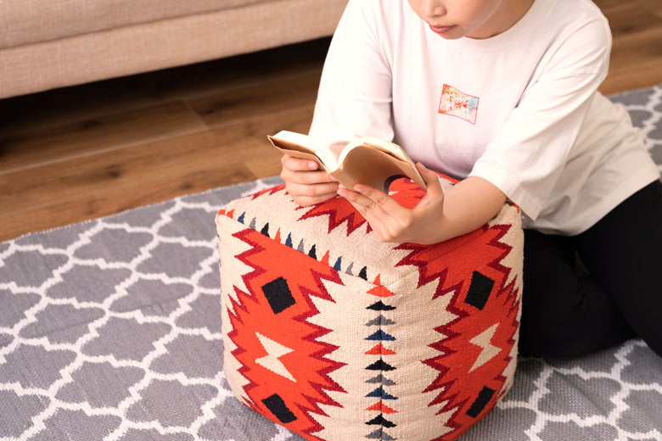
Query: I'd like the distance from the camera to the open book near (353,159). No need to be exact.
Result: roughly 1.7 m
Query: If I drew a straight line from the kilim pouf near (367,325) to the open book near (353,159), how long would it be? No need to be exact.
Result: roughly 0.3 m
Query: Looking at this photo, what's the depth of the point at (409,53)? No need to be exact.
Result: roughly 2.0 m
Query: What is the distance between the point at (244,430) and the point at (409,53), measured point to point? No need to be exact.
Result: roughly 0.7 m
Query: How far does the camera sit from the kilim pouf near (367,325)? No need to be exact.
Result: roughly 1.9 m
Query: What distance is the point at (244,430) from the camera at? No need to be exact.
Result: roughly 2.1 m
Query: Estimate the camera's range to the point at (400,70). No need to be exact.
Result: roughly 2.0 m
Query: Roughly how far is the point at (400,70) from the point at (253,382) in the actual scene? No need to be exact.
Result: roughly 0.6 m
